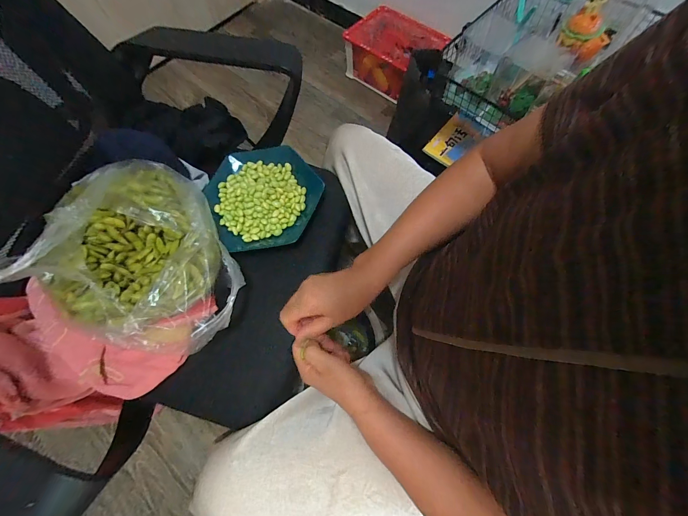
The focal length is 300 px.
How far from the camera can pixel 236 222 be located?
487 millimetres

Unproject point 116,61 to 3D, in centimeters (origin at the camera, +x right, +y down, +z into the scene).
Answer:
(-34.2, -29.6, 45.0)

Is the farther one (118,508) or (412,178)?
(118,508)

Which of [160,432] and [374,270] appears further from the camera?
[160,432]

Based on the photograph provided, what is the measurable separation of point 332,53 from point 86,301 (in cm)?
124.9

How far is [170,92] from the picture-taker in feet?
3.772

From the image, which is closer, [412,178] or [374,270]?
[374,270]

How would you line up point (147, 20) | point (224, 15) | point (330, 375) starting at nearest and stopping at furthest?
point (330, 375), point (147, 20), point (224, 15)

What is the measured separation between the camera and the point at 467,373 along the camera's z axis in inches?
10.02

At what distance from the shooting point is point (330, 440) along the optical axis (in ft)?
1.208

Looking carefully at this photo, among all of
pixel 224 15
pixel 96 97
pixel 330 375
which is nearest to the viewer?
pixel 330 375

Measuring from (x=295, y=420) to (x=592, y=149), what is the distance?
0.418 m

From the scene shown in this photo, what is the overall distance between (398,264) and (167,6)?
1.391 meters

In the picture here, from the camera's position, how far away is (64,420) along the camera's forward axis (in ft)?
1.799

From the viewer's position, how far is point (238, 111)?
3.717ft

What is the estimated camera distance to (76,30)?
16.12 inches

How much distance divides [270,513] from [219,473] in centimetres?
7.3

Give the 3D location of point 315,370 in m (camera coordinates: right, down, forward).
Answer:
(-0.035, 0.141, 0.374)

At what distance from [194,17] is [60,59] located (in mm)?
1040

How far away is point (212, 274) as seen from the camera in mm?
435

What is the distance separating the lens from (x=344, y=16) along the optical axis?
123.6cm

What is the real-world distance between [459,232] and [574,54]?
0.287m

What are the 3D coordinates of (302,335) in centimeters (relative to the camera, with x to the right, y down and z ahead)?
(-5.5, 10.2, 39.1)
